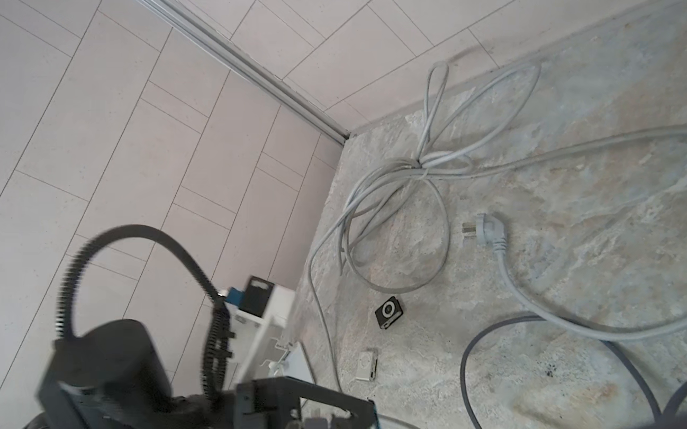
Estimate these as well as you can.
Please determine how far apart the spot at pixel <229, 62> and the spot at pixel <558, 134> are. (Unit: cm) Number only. 61.5
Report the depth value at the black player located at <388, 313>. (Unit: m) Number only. 0.534
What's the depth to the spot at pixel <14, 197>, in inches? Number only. 21.6
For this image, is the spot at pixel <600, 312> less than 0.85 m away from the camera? yes
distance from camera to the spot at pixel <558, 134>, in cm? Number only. 46.0
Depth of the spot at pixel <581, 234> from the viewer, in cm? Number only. 39.0
